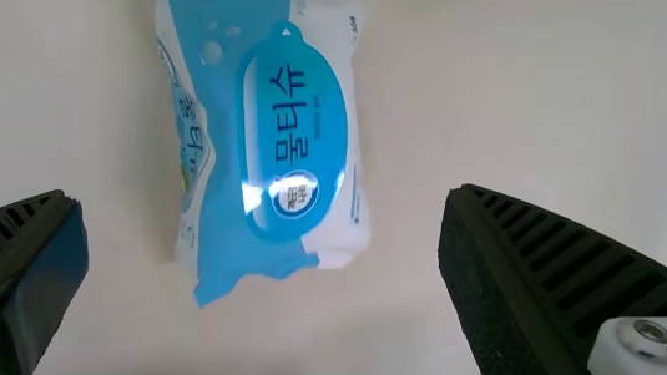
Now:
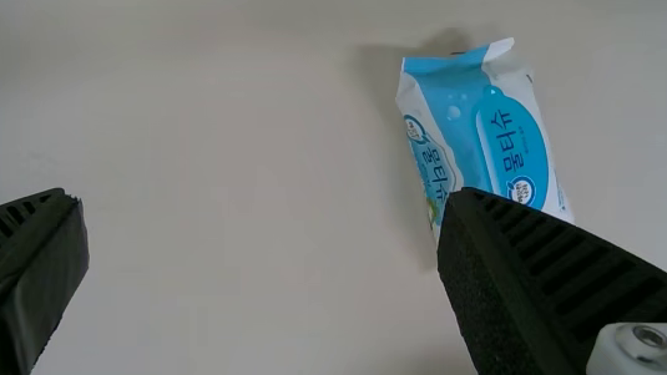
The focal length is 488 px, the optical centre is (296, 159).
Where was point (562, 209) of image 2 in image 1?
[355, 223]
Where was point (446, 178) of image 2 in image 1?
[202, 147]
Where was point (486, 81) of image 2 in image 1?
[283, 13]
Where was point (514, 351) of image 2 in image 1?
on the gripper
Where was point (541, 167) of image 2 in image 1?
[335, 162]
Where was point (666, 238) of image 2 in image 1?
hidden
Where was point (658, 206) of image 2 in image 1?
hidden
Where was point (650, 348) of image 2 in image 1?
on the gripper
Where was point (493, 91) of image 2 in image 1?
[287, 32]
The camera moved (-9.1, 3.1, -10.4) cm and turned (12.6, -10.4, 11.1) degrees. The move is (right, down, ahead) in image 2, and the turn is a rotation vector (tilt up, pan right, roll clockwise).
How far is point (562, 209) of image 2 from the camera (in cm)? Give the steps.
Same point in image 1: (355, 223)
Lens distortion: small
Without the rotation = (355, 223) rotated by (-12.6, 10.4, -11.1) degrees = (477, 319)
Parallax in y = 319 - 209 = 110 px
Pixels from centre = 319 - 159 = 160 px
Depth = (focal length × move down - pixels from centre × move ahead) / parallax = (488 × 3.1 - 160 × (-10.4)) / 110 = (1512.8 - (-1664)) / 110 = 3176.8 / 110 = 28.9 cm
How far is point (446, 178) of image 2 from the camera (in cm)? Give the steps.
Same point in image 1: (202, 147)
Lens distortion: small
Without the rotation = (202, 147) rotated by (-12.6, 10.4, -11.1) degrees = (300, 264)
Parallax in x = 300 - 446 = -146 px
Pixels from centre = 300 - 296 = 4 px
Depth = (focal length × move right - pixels from centre × move ahead) / parallax = (488 × (-9.1) - 4 × (-10.4)) / (-146) = (-4440.8 - (-41.6)) / (-146) = -4399.2 / (-146) = 30.1 cm
